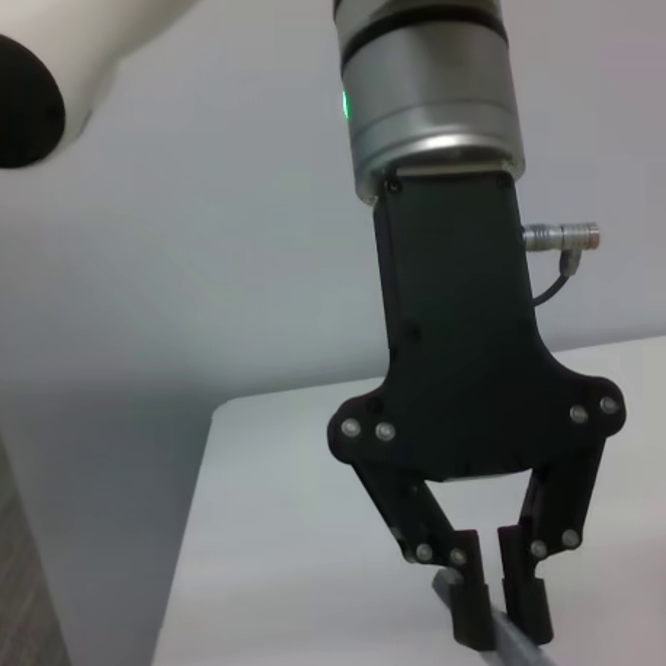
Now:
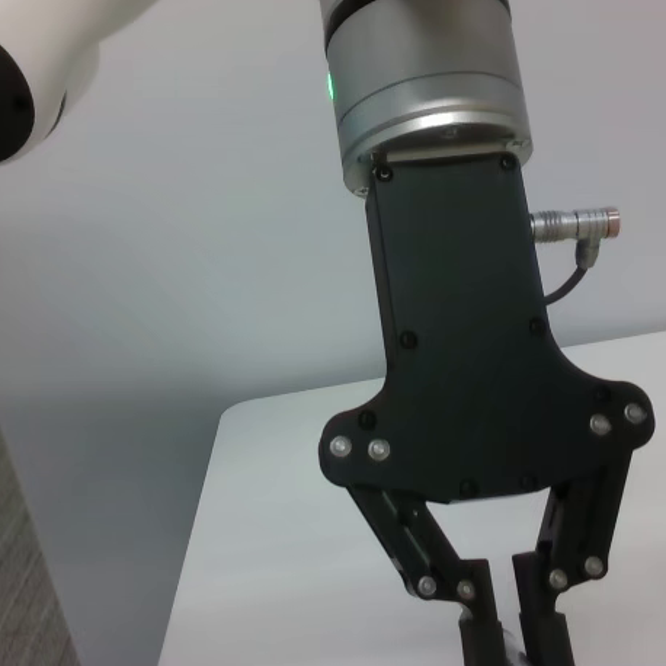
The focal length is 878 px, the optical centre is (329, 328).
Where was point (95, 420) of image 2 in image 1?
[89, 415]
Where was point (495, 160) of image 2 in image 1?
[492, 178]
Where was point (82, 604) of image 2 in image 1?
[71, 594]
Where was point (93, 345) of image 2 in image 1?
[90, 341]
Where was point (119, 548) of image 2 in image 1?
[110, 540]
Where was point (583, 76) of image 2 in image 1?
[570, 91]
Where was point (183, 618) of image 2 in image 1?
[181, 605]
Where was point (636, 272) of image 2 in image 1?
[616, 281]
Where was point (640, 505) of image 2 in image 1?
[617, 503]
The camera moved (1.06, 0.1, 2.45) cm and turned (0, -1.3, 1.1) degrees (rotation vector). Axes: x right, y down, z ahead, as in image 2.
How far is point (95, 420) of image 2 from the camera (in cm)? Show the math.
Same point in image 1: (89, 415)
Lens distortion: small
With the camera's turn undone = (89, 415) rotated by (0, 1.3, -1.1) degrees = (112, 419)
Shift in x = 112 − 95 = 17 px
Pixels from centre = 112 − 329 = -217 px
Depth = (focal length × move right − pixels from centre × move ahead) / shift = (878 × 1.06 − (-217) × 2.45) / 17 = (930.68 − (-531.65)) / 17 = 1462.33 / 17 = 86.0 cm
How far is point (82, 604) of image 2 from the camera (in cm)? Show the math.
Same point in image 1: (71, 594)
Lens distortion: small
With the camera's turn undone = (71, 594) rotated by (0, 1.3, -1.1) degrees = (98, 597)
Shift in x = 98 − 82 = 16 px
Pixels from centre = 98 − 329 = -231 px
Depth = (focal length × move right − pixels from centre × move ahead) / shift = (878 × 1.06 − (-231) × 2.45) / 16 = (930.68 − (-565.95)) / 16 = 1496.63 / 16 = 93.5 cm
